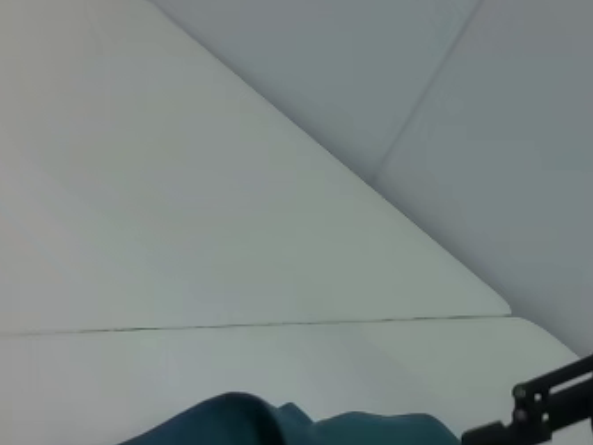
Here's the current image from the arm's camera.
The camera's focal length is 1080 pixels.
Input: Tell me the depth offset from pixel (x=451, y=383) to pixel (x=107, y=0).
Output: 42.2 cm
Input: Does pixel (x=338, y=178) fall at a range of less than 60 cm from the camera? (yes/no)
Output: No
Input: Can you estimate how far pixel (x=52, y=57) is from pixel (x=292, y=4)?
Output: 30.2 cm
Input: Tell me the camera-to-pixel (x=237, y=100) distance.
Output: 104.0 cm
